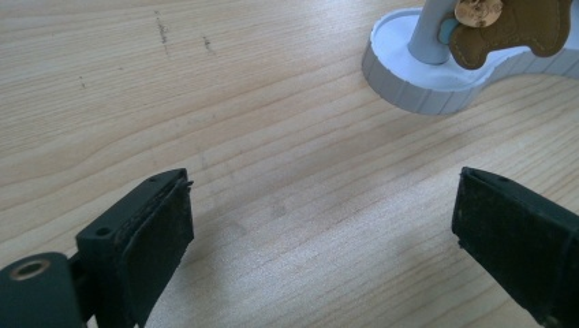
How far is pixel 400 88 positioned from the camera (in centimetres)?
13.3

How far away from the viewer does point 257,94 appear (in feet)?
0.47

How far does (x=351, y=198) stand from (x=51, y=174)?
12.1 centimetres

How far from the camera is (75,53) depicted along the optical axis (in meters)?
0.15

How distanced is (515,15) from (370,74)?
0.06m

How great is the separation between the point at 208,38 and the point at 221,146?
0.07m

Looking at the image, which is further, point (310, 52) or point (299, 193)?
point (310, 52)

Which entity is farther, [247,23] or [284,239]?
[247,23]

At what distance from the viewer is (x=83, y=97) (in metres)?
0.14

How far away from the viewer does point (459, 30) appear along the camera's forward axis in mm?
118

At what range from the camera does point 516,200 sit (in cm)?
6.9

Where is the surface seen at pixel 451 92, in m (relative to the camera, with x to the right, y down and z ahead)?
(0.070, -0.031, 0.128)

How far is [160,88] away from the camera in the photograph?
14.2 cm

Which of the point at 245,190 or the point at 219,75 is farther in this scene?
the point at 219,75

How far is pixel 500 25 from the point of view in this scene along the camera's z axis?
10.8 centimetres

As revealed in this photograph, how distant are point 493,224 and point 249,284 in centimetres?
7.5

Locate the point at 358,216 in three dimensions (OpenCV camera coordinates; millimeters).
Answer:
(26, 20, 113)

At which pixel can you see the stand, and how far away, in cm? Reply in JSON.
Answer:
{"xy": [422, 75], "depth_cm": 13.2}
